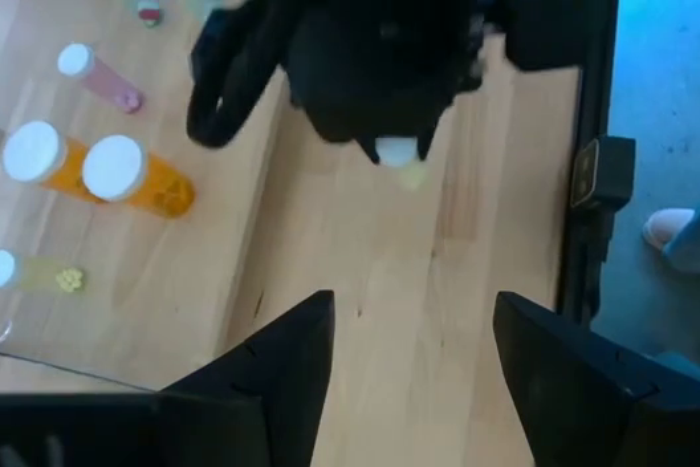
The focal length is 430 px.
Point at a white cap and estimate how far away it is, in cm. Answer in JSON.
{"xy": [116, 159], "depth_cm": 28.8}
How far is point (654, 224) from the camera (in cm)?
103.2
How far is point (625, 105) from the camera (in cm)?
117.3
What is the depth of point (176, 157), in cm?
36.1
